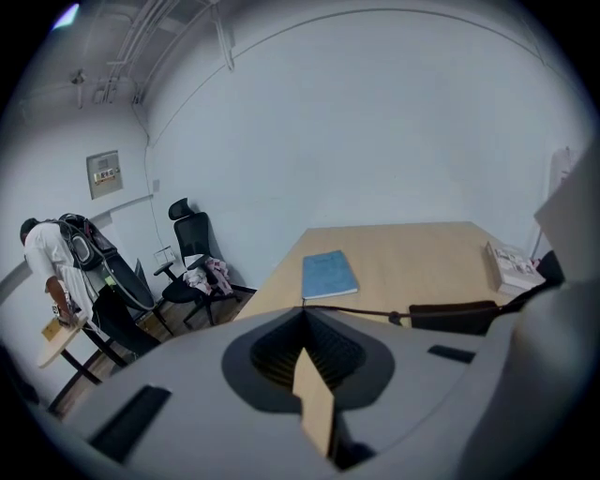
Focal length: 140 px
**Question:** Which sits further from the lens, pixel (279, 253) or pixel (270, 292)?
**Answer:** Pixel (279, 253) is deeper.

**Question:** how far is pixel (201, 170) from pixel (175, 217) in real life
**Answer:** ~23.5 inches

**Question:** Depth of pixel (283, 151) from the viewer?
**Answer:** Its depth is about 29.3 inches.

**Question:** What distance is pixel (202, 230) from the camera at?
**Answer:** Around 48.2 inches.

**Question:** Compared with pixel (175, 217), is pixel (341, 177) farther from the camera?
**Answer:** no

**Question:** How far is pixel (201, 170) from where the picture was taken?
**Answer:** Around 39.4 inches.

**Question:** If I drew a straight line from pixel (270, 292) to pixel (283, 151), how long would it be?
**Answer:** approx 29.9 inches

